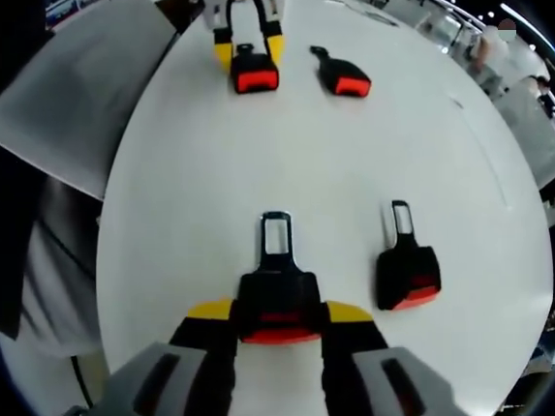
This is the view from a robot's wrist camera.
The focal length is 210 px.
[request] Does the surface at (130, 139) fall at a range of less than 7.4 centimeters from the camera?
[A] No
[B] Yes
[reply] A
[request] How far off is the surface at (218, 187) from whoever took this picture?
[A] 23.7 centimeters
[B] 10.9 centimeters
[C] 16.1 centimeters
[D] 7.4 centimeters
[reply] C
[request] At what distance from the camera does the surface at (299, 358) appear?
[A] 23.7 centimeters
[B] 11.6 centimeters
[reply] B
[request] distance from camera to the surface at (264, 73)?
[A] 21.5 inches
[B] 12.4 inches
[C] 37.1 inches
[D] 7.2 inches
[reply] D
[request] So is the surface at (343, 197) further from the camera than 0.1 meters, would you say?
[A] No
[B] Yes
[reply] B
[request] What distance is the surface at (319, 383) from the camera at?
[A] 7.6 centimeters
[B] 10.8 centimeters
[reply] B
